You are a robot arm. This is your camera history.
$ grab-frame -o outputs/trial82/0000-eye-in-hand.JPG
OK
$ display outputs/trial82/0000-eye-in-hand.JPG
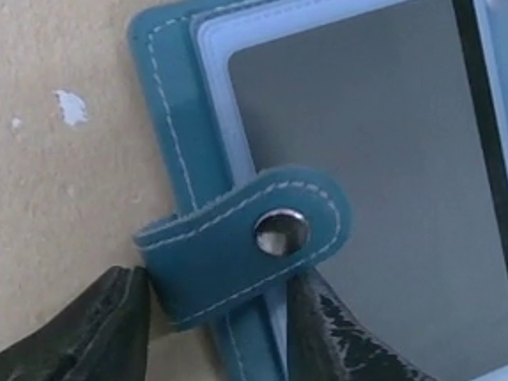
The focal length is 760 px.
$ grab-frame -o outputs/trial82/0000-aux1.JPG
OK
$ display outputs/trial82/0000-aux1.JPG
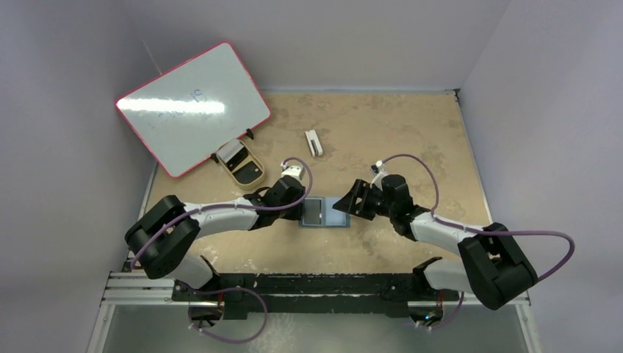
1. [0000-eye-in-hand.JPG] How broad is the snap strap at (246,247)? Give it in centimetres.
1.8 cm.
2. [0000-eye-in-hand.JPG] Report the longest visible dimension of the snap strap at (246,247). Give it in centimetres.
3.7 cm.
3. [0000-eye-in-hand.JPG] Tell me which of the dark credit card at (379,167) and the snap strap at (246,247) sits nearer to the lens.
The snap strap.
